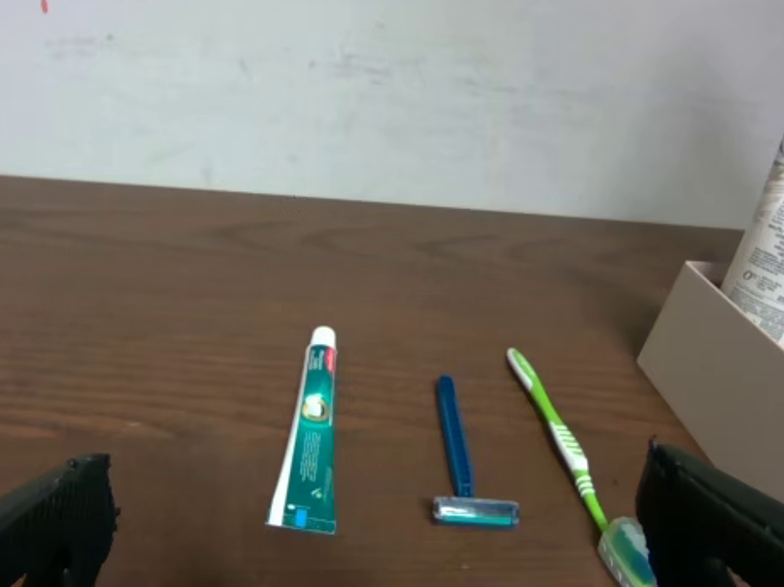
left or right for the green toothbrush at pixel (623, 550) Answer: right
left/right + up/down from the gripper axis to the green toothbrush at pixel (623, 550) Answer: 12.5 centimetres right, 15.9 centimetres down
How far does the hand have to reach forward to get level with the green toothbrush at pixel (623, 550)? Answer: approx. 10.9 centimetres
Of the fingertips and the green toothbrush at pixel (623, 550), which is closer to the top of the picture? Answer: the fingertips
